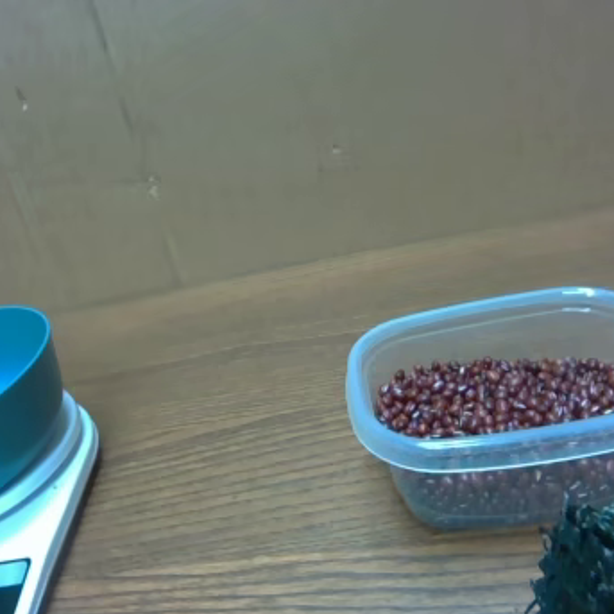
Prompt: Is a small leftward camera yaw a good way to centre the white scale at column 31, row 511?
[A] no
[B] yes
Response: B

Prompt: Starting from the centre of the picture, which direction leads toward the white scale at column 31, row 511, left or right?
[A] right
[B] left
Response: B

